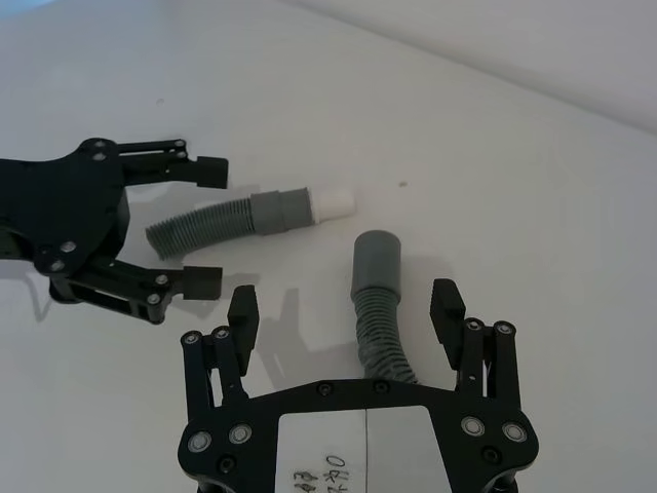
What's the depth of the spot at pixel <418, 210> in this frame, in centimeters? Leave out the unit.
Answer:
26.8
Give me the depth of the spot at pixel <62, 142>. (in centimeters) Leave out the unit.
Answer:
34.2
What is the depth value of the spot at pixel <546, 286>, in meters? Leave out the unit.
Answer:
0.225
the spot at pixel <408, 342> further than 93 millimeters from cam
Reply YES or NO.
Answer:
YES
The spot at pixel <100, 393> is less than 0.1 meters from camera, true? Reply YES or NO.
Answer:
NO
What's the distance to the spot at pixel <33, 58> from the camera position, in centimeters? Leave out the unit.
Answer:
42.9
